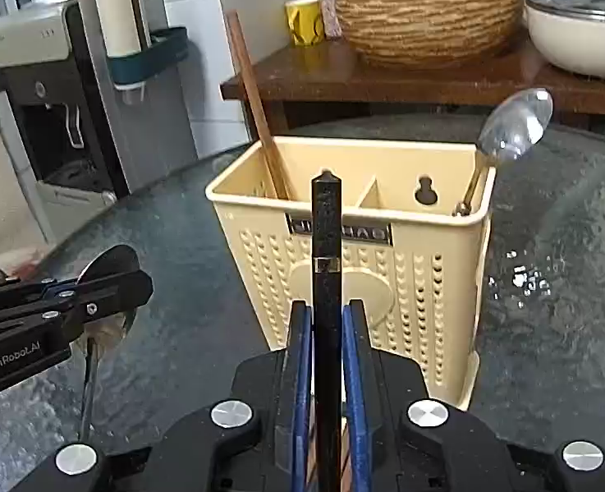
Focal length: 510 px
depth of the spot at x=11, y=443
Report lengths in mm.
Close to 325 millimeters.
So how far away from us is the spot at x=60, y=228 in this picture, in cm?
Around 120.5 centimeters.
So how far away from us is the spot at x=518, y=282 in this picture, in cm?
That's 38.6 centimeters.
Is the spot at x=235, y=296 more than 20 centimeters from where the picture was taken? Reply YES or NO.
YES.
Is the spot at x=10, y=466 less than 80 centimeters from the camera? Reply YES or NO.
YES.
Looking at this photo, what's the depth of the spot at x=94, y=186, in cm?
Roughly 106.1 centimeters from the viewpoint.
